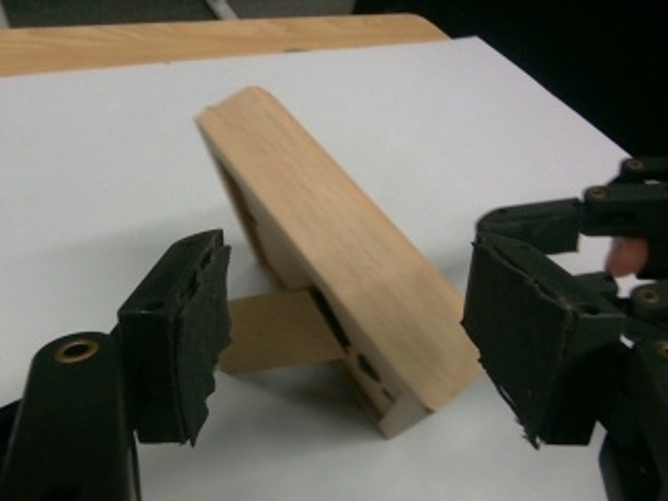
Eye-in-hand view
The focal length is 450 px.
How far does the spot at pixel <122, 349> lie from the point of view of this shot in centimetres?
6.9 cm
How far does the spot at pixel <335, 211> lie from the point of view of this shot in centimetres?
14.2 cm
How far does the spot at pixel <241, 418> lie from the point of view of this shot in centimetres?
20.6 cm
